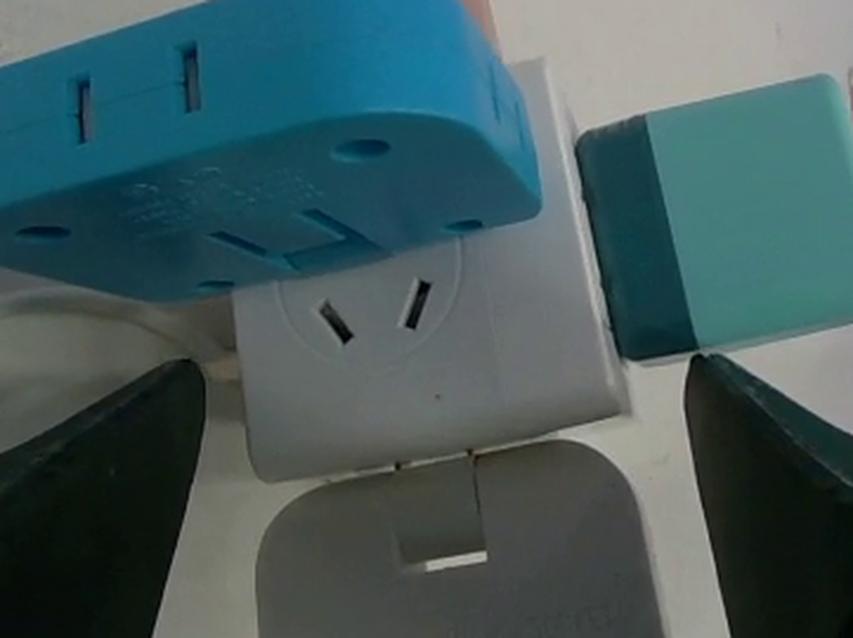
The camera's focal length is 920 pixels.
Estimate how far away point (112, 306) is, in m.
0.17
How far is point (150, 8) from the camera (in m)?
0.17
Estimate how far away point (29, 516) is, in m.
0.10
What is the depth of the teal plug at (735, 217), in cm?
14.8
